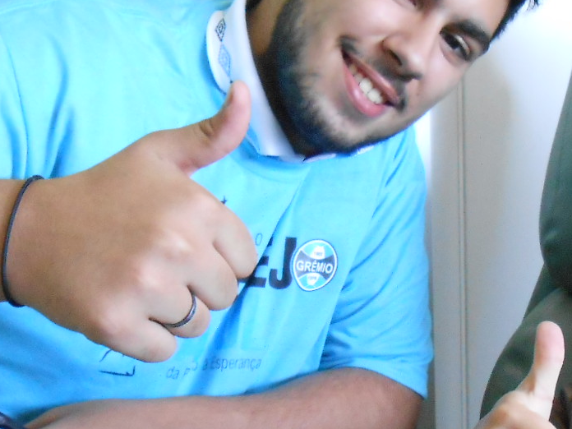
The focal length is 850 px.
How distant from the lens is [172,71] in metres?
0.91

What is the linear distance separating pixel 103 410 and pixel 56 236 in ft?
0.95

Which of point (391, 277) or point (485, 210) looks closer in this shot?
point (391, 277)

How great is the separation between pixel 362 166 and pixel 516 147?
0.29m

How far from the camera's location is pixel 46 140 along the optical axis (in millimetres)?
842

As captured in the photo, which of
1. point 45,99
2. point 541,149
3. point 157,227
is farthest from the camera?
point 541,149

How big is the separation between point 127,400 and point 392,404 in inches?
11.7

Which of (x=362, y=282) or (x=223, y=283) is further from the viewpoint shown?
(x=362, y=282)

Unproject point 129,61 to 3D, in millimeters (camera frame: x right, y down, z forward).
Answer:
(-155, -150, 887)

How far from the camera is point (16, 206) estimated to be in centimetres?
58

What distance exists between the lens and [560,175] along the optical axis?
0.94 m

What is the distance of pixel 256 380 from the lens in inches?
37.1

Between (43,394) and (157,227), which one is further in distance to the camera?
(43,394)

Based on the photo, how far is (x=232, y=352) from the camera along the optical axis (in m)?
0.92

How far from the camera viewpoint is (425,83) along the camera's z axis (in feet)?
2.99

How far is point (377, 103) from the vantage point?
91 cm

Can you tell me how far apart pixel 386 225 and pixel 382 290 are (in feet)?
0.26

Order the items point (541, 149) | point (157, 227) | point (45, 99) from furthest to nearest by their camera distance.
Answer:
point (541, 149) > point (45, 99) > point (157, 227)

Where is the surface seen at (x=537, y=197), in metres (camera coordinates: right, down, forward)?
(0.36, -0.02, 1.19)

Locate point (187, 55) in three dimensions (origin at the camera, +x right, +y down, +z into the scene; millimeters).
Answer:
(-101, -163, 925)

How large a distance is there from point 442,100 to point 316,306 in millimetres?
375

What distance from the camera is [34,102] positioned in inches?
32.8

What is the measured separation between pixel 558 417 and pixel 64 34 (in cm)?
60
